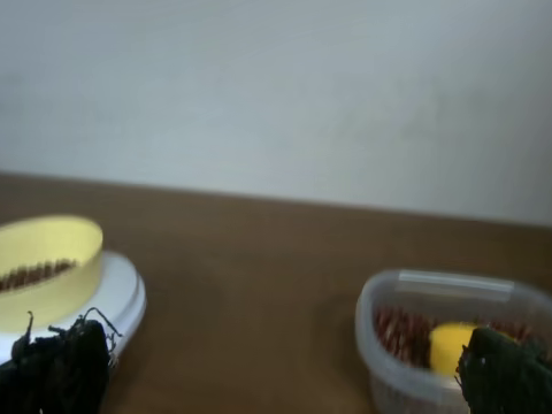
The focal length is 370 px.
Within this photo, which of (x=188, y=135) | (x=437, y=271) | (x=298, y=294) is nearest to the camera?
(x=298, y=294)

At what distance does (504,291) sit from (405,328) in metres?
0.089

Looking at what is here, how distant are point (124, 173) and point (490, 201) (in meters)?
0.612

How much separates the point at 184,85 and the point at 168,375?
42.6 cm

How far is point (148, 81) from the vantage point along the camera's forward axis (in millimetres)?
587

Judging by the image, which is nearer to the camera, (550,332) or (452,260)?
(550,332)

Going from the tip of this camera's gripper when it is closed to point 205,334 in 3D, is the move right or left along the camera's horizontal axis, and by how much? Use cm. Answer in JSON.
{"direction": "left", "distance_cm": 7.0}

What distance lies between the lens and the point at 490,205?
22.44 inches

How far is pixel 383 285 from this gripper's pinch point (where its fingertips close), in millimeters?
233

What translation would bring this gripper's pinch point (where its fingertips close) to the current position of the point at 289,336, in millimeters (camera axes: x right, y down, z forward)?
(9, 87, 256)

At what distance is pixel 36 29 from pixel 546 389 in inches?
28.96

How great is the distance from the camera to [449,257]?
479 millimetres

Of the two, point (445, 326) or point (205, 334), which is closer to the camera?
point (445, 326)

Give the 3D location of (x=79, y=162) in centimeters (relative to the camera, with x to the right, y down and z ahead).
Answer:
(-34.9, -7.9, 67.6)

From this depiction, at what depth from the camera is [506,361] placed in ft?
0.249

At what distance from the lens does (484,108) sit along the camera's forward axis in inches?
20.13

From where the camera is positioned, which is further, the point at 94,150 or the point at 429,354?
the point at 94,150

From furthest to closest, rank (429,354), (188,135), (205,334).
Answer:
1. (188,135)
2. (205,334)
3. (429,354)

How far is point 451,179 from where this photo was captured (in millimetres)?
564

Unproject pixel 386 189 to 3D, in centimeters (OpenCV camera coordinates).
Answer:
(17.8, -2.9, 59.1)

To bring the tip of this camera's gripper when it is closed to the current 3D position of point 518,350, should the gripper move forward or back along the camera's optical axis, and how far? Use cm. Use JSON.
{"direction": "back", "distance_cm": 1.9}

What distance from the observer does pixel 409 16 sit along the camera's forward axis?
0.482 m

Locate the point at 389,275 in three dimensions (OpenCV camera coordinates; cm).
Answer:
(9.7, 5.8, 31.6)

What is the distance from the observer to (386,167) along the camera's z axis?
0.575 m

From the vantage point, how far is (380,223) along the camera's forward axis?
561mm

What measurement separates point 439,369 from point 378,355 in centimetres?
5.7

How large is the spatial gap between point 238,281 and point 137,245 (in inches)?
6.06
